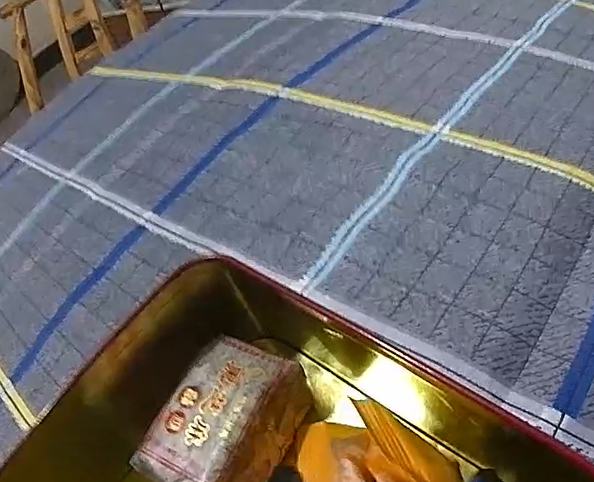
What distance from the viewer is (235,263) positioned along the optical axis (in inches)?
5.54

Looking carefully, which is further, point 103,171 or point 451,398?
point 103,171

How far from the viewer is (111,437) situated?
143mm

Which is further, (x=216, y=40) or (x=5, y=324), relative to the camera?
(x=216, y=40)

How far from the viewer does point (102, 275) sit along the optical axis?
0.780 ft

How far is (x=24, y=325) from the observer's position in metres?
0.234

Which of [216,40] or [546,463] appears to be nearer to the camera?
[546,463]

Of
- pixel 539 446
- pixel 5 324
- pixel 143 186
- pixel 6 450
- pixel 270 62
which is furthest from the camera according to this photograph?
pixel 270 62

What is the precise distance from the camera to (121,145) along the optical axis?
32.2 centimetres

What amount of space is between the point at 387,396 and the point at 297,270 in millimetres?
80

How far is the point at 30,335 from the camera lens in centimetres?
22.8

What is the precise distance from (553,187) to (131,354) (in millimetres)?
176

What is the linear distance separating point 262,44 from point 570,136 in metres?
0.237

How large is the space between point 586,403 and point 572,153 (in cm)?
12.5

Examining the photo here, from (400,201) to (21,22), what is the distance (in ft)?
4.337

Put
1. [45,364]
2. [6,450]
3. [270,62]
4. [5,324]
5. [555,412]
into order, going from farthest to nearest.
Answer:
[270,62]
[5,324]
[45,364]
[6,450]
[555,412]

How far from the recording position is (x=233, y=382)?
0.144 metres

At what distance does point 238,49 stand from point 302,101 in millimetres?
120

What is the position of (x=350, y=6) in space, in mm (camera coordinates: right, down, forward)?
(36, -195, 385)

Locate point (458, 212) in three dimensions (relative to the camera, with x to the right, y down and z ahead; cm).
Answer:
(6.5, -1.3, 20.1)

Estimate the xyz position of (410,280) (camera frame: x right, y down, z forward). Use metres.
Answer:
(0.042, 0.014, 0.184)

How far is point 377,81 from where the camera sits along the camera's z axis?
0.287 meters

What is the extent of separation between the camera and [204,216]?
242mm
